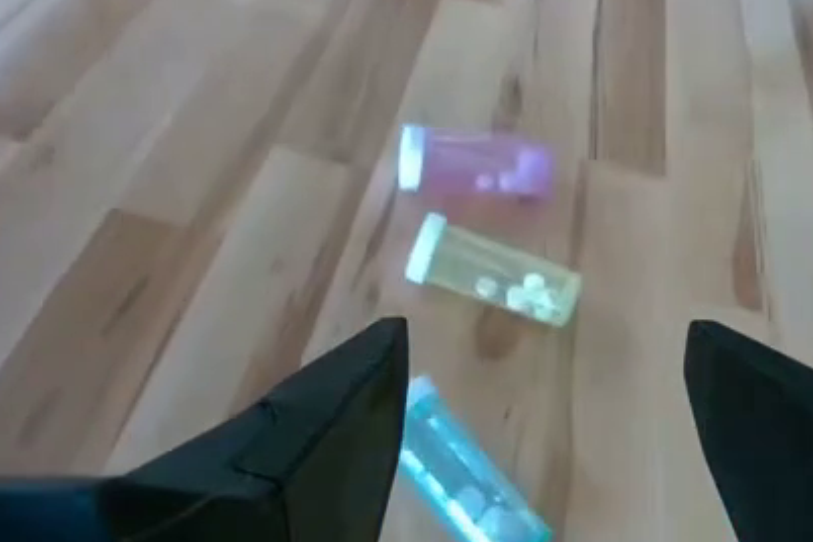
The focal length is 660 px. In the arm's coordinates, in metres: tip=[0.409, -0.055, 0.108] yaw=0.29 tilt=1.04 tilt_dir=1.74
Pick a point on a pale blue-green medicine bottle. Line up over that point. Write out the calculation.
Pale blue-green medicine bottle: at (470, 494)
Spot straight below the gripper: (458, 533)
Gap right in the image ~ 0.002 m
Gap up in the image ~ 0.011 m
Image right, in the arm's axes = (cos(yaw), sin(yaw)) = (cos(0.29), sin(0.29)) = (0.958, 0.286)
Image up, in the arm's axes = (-sin(yaw), cos(yaw)) = (-0.286, 0.958)
Move = gap right * image right + gap up * image up = 0.002 * (0.958, 0.286) + 0.011 * (-0.286, 0.958) = (-0.001, 0.011) m
New position = tip + move = (0.409, -0.055) + (-0.001, 0.011) = (0.408, -0.044) m
Length of the move = sqrt((-0.001)**2 + 0.011**2) = 0.011 m
Lined up before the move (within 0.02 m)? 0.011 < 0.02, so yes
